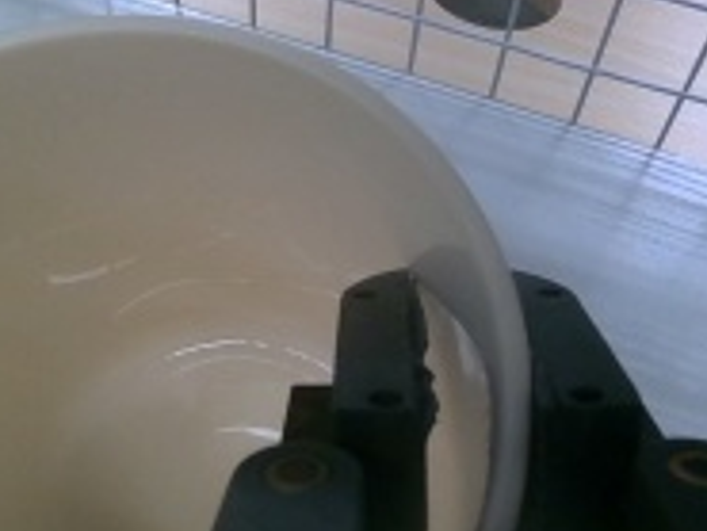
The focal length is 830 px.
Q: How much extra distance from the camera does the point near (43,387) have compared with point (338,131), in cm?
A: 4.3 cm
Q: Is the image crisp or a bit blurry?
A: It is a bit blurry, with soft edges and little fine detail.
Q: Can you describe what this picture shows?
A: A dark two-fingered gripper has one finger inside and one finger outside the rim of a round, cream-coloured container that looks empty. The container is on a pale grey surface. Behind it is a wire grid, with a light wood-coloured surface visible through it.
